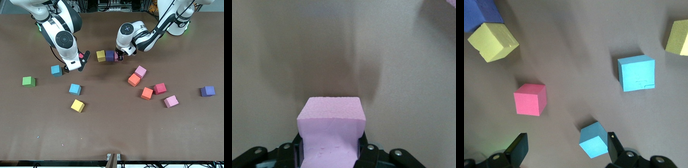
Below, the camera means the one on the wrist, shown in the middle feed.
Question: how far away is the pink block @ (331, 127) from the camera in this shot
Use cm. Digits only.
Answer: 12.5

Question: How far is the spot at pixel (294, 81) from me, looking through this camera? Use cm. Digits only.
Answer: 18.8

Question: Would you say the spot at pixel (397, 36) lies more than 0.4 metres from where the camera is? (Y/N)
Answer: N.

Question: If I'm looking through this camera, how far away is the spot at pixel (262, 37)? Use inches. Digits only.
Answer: 7.0

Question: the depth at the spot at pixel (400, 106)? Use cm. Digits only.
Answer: 18.0

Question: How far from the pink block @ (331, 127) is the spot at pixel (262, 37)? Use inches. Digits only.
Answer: 5.5

